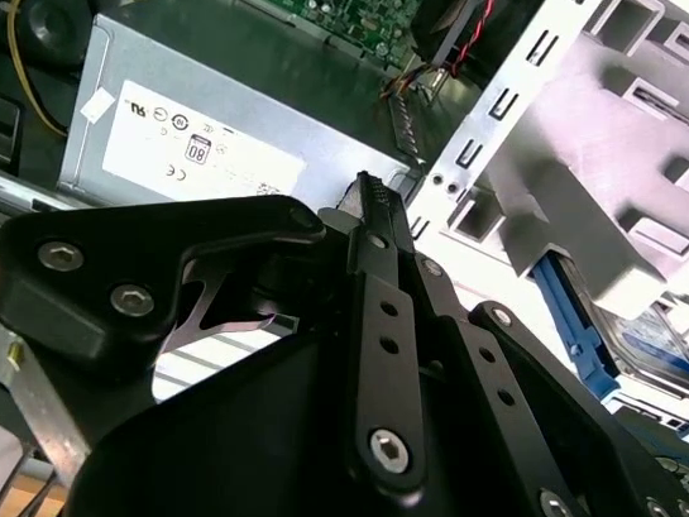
### i need the depth for the disk located at (644, 346)
Give it in inches.
approximately 12.3 inches

### Between the disk located at (644, 346) and the point at (494, 214), what's the distance (inches)?
approximately 4.9 inches

### What is the direct line distance between the point at (166, 195) and the point at (535, 353) (inches)?
approximately 6.6 inches

### I'm wondering how far the point at (202, 41) is from the point at (65, 137). Give it in inches.
approximately 4.5 inches

